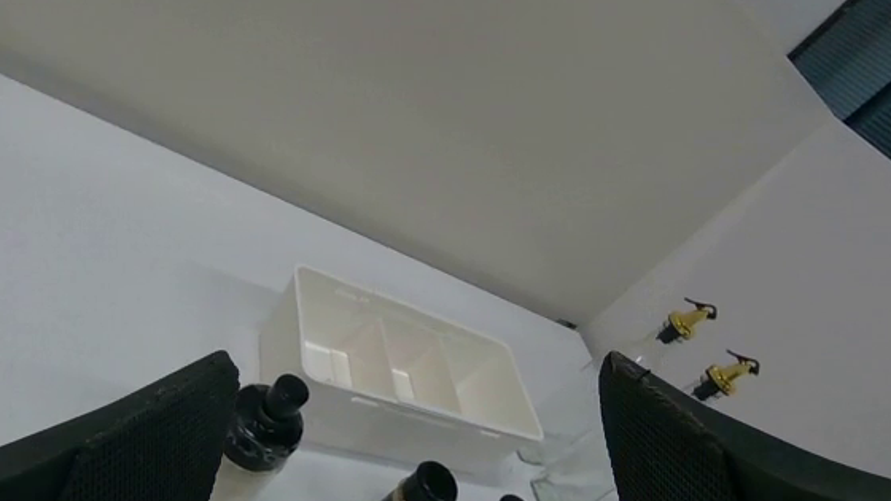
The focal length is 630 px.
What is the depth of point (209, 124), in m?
0.76
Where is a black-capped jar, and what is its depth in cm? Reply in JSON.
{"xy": [427, 490], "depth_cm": 48.1}
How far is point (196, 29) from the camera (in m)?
0.68
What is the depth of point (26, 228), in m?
0.53
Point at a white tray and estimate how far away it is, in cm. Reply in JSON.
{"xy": [328, 337], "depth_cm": 67.0}
